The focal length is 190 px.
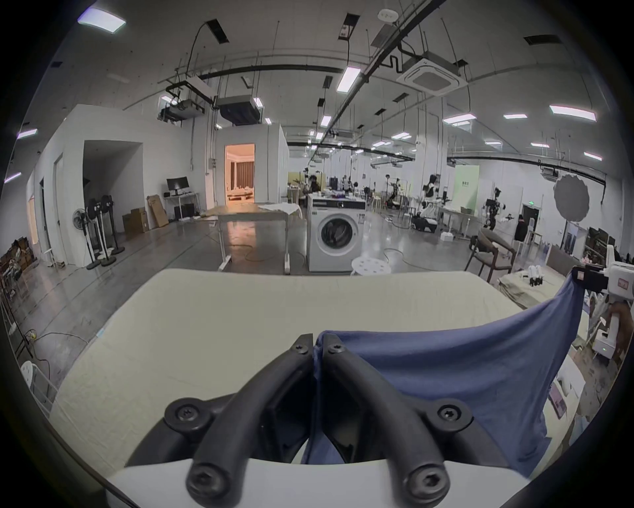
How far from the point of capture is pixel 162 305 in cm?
57.6

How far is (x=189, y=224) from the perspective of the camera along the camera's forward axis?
13.957 feet

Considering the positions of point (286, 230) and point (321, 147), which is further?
point (321, 147)

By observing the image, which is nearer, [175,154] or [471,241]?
[471,241]

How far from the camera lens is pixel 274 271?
2142 mm

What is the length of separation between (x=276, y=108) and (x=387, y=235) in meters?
7.876

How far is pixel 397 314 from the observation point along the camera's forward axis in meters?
0.666

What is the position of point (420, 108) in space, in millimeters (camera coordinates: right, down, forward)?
(3996, -5626, 5058)

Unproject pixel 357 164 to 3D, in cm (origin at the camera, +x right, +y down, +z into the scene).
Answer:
(170.8, -388.2, 739.2)

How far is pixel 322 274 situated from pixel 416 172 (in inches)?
259.81

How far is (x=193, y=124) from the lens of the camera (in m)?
4.323

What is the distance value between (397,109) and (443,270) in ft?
27.279

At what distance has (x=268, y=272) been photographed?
2.116m

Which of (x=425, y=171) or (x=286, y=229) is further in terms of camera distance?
(x=425, y=171)

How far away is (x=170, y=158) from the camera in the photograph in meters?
4.050

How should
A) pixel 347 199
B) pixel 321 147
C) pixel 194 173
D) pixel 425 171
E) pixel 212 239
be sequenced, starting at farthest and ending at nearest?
pixel 321 147 > pixel 425 171 > pixel 194 173 > pixel 212 239 > pixel 347 199

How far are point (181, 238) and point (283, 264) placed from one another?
248.8 cm

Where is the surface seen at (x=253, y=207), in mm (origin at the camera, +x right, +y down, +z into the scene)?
(-708, -520, 1947)

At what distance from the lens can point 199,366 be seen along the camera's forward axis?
390 mm

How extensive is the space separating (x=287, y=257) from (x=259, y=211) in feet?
2.340

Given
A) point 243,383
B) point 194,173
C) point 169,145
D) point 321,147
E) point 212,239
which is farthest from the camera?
point 321,147

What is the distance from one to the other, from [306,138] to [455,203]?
699.7 cm

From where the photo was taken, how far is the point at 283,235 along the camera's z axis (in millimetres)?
3580
